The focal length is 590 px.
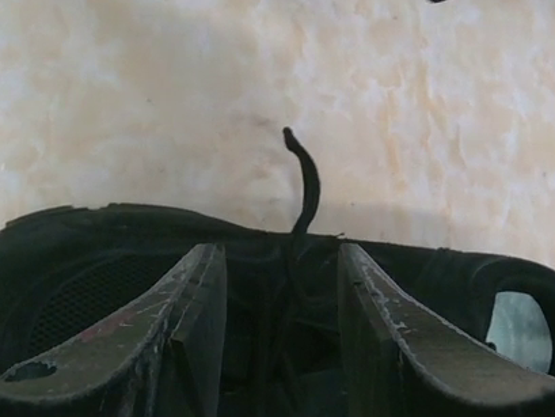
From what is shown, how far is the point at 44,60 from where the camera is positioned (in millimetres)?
235

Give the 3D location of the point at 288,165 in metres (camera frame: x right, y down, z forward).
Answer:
(0.006, -0.022, 0.295)

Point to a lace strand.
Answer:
[311,185]

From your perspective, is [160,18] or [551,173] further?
[551,173]

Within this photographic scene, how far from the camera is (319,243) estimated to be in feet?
0.72

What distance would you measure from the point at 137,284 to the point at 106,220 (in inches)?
1.14

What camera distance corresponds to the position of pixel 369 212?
0.32 meters

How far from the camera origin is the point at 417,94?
0.35m

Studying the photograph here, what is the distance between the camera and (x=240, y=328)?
0.19 metres

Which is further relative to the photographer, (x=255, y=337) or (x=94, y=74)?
(x=94, y=74)

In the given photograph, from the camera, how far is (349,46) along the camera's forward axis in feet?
1.05

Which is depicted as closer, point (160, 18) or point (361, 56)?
point (160, 18)

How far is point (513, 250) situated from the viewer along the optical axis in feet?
1.27

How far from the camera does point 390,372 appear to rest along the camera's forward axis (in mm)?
80

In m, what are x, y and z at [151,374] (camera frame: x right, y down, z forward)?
(-0.017, 0.022, 0.079)

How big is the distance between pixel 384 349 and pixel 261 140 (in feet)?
0.69

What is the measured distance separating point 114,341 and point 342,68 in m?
0.26
